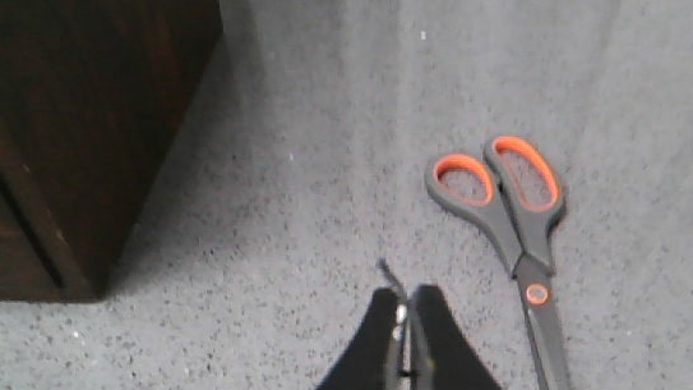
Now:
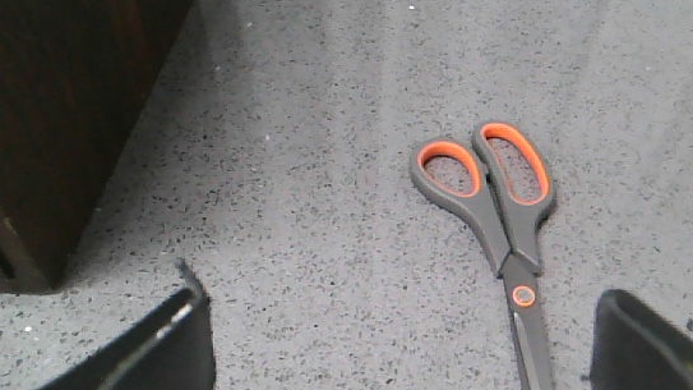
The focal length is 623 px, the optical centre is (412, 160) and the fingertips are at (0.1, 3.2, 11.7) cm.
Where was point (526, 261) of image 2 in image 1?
[538, 262]
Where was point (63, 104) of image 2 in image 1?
[106, 129]
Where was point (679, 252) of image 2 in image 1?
[686, 251]
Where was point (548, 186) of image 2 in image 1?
[557, 192]
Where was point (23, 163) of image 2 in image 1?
[73, 181]
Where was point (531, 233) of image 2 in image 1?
[543, 236]
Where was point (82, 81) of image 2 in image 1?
[123, 109]
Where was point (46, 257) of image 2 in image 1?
[92, 268]
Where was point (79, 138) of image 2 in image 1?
[121, 160]
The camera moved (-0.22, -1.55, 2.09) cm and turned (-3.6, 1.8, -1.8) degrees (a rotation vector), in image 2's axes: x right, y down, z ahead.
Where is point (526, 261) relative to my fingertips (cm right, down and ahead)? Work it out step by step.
In image 1: (538, 262)
Lens distortion: small
Corrected for the turn = (538, 262) rotated by (3.6, -1.8, 1.8) degrees = (514, 225)
Disparity in y = 225 − 261 = -36 px
Pixels from centre = 225 − 160 = 65 px
Depth = (focal length × move down − pixels from centre × move ahead) ÷ disparity = (623 × (-1.55) − 65 × 2.09) ÷ (-36) = (-965.65 − 135.85) ÷ (-36) = -1101.5 ÷ (-36) = 30.6 cm
Right of the camera = (x − centre x) × depth ÷ focal length = (526 − 412) × 30.6 ÷ 623 = 5.6 cm
Down from the camera = (y − centre y) × depth ÷ focal length = (261 − 160) × 30.6 ÷ 623 = 5.0 cm
From the fingertips = (right, down, depth) − fingertips = (5.6, 5.0, 30.6) − (0.1, 3.2, 11.7) = (5.5, 1.8, 18.9) cm
Between the fingers? no
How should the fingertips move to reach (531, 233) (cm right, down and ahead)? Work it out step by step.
In image 1: (543, 236)
Lens distortion: small
Corrected for the turn = (543, 236) rotated by (3.6, -1.8, 1.8) degrees = (520, 200)
Disparity in y = 200 − 233 = -33 px
Pixels from centre = 200 − 160 = 40 px
Depth = (focal length × move down − pixels from centre × move ahead) ÷ disparity = (623 × (-1.55) − 40 × 2.09) ÷ (-33) = (-965.65 − 83.6) ÷ (-33) = -1049.25 ÷ (-33) = 31.8 cm
Right of the camera = (x − centre x) × depth ÷ focal length = (531 − 412) × 31.8 ÷ 623 = 6.1 cm
Down from the camera = (y − centre y) × depth ÷ focal length = (233 − 160) × 31.8 ÷ 623 = 3.7 cm
From the fingertips = (right, down, depth) − fingertips = (6.1, 3.7, 31.8) − (0.1, 3.2, 11.7) = (6.0, 0.5, 20.1) cm
Between the fingers? no
